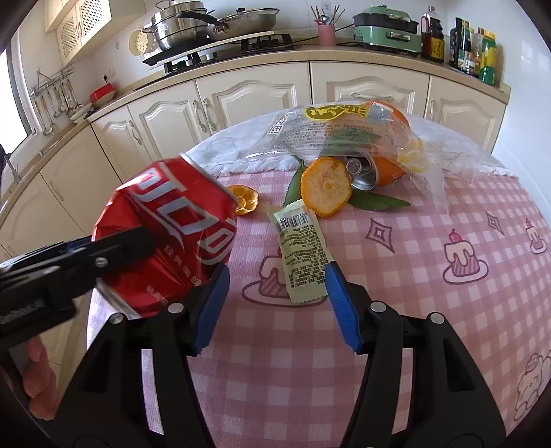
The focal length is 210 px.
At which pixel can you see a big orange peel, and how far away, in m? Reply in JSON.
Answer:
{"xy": [325, 190], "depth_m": 0.165}

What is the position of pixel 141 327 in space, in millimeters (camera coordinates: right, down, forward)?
(-56, 47, 65)

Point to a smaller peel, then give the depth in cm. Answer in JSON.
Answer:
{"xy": [246, 200], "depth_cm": 19.2}

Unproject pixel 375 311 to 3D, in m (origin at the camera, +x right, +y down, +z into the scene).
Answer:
(0.039, 0.040, 0.072)

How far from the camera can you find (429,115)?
547 mm

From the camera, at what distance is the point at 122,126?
0.809 metres

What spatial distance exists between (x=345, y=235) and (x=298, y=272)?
0.049m

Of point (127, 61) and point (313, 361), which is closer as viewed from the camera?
point (313, 361)

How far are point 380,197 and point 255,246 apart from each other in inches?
4.49

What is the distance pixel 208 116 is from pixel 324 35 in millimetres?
666

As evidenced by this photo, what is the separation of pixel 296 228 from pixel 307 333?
0.253ft

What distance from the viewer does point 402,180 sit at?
187 millimetres

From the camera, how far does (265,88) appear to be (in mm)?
625

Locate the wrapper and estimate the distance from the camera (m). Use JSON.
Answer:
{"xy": [300, 250], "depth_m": 0.146}

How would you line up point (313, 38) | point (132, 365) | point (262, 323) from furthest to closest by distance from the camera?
point (313, 38)
point (262, 323)
point (132, 365)

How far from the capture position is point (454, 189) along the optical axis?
169mm

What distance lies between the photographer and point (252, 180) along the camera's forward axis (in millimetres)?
217

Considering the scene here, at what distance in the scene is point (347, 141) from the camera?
0.499 ft

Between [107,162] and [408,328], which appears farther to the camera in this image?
[107,162]

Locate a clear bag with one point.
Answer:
[348, 138]

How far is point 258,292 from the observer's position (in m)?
0.134
